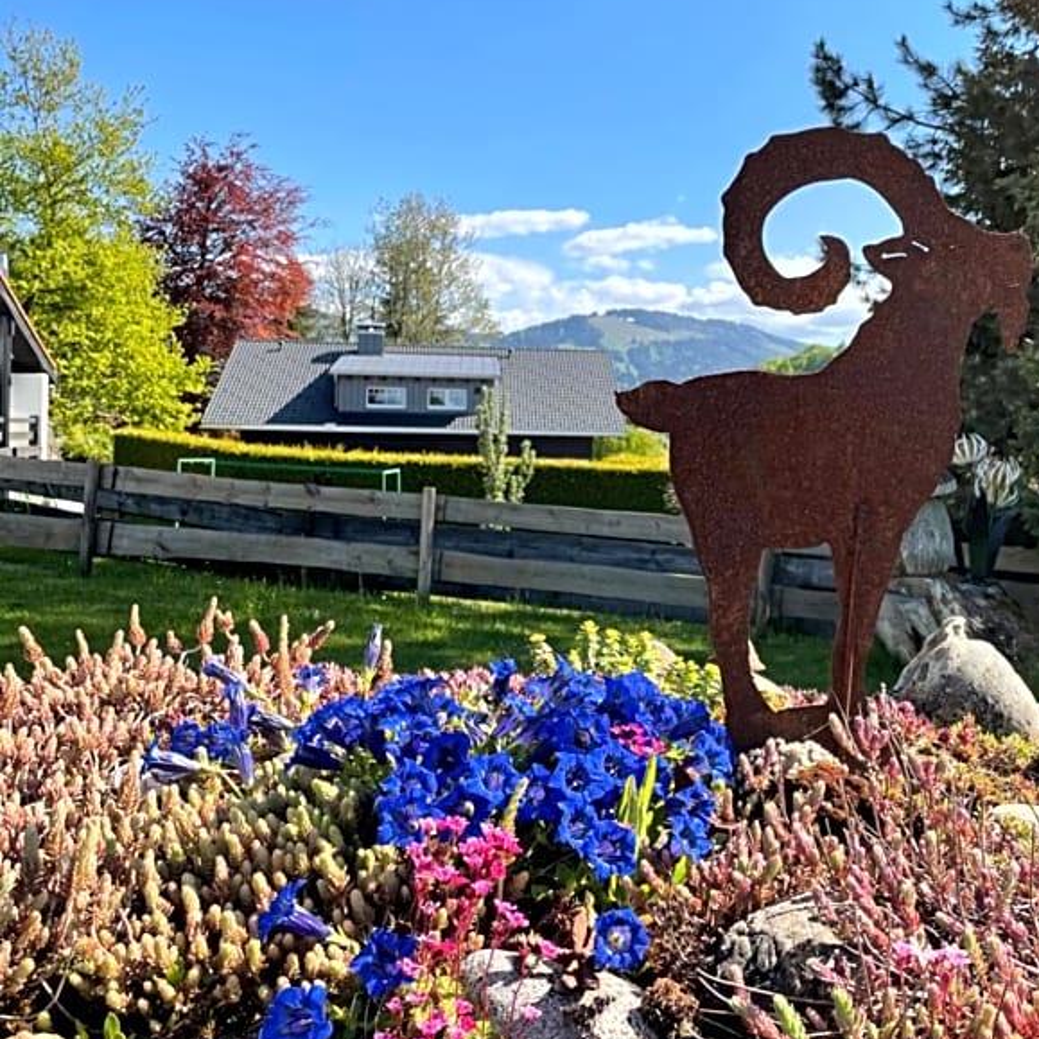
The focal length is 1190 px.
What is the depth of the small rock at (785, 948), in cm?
231.2
